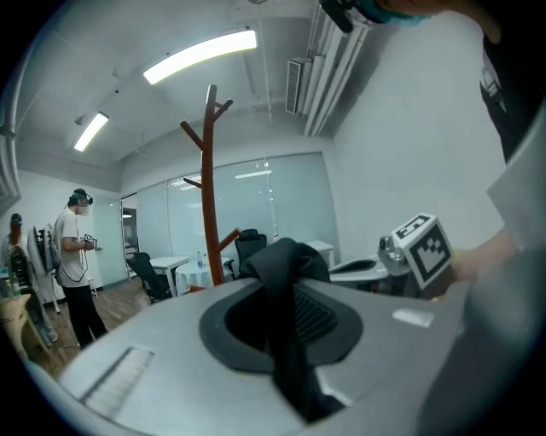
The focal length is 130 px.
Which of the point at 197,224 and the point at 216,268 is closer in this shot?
the point at 216,268

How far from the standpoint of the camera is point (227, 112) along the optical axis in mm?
2391

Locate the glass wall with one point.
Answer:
(264, 205)

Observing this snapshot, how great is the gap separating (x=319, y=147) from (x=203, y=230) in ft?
9.167

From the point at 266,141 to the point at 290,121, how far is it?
73.9 centimetres

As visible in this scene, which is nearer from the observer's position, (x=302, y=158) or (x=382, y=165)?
(x=382, y=165)

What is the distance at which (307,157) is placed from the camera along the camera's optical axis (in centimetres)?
235.7

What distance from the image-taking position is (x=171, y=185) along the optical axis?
2318 mm

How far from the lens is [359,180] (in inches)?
69.16

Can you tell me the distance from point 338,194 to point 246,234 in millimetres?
1842

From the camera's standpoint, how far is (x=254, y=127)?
2398mm

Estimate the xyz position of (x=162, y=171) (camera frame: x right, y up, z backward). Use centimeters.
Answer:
(-257.3, 96.9, -233.4)

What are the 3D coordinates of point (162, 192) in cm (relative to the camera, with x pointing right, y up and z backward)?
(-247.7, 45.9, -230.7)

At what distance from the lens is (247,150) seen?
2362 millimetres

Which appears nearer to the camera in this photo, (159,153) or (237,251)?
(237,251)

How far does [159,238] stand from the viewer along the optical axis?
2222 millimetres

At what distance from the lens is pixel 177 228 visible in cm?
223.5

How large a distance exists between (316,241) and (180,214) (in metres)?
2.668
